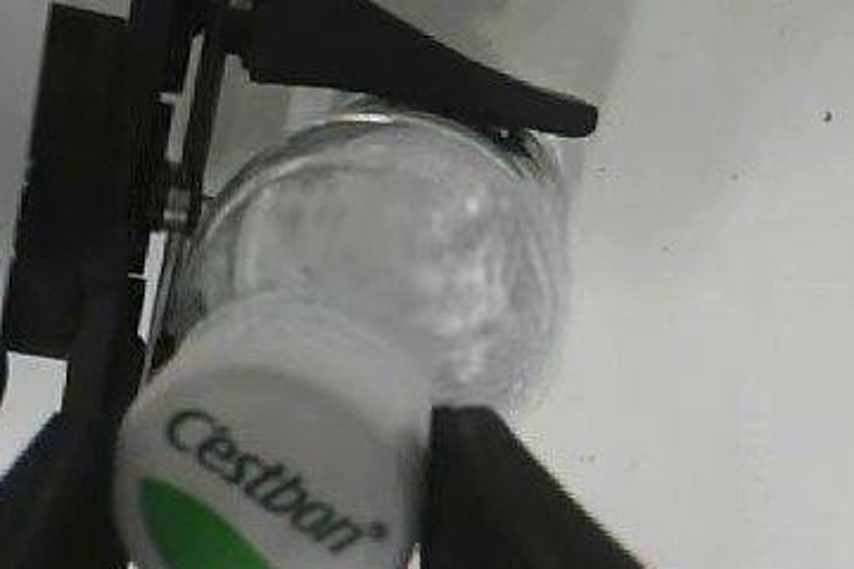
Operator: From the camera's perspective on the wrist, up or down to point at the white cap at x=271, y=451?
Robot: up
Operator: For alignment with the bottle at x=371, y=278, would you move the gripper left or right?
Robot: right
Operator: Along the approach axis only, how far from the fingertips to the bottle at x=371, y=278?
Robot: about 2.0 inches
